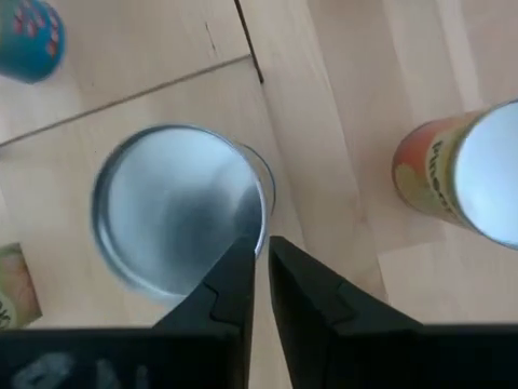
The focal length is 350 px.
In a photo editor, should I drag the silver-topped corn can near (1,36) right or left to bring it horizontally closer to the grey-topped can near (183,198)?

right

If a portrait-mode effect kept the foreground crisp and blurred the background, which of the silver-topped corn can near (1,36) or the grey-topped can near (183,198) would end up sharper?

the grey-topped can

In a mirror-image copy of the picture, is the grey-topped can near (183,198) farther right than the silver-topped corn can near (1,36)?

no

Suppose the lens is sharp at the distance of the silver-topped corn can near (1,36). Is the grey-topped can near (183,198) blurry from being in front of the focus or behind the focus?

in front of the focus

